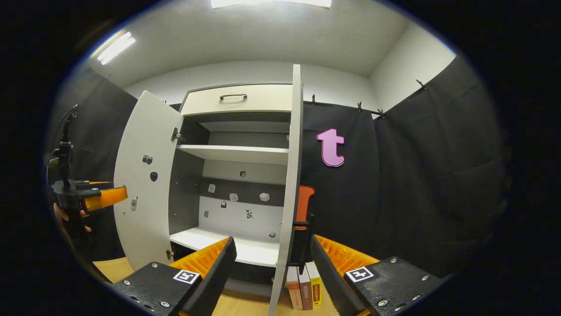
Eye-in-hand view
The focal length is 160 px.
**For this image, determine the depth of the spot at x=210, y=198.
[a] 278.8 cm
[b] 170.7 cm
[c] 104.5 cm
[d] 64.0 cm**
d

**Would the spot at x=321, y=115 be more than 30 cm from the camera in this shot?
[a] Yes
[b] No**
a

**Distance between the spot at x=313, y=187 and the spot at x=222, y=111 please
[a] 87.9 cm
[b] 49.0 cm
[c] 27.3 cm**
b

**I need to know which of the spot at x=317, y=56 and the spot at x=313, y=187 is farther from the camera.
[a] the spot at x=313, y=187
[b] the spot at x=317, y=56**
b

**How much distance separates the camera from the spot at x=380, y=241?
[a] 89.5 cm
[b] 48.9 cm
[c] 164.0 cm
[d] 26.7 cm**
b

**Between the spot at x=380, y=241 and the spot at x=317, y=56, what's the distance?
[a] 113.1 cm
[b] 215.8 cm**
b

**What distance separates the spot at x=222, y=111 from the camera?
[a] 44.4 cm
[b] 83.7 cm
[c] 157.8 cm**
a

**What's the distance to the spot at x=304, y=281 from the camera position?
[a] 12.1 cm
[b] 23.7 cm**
b

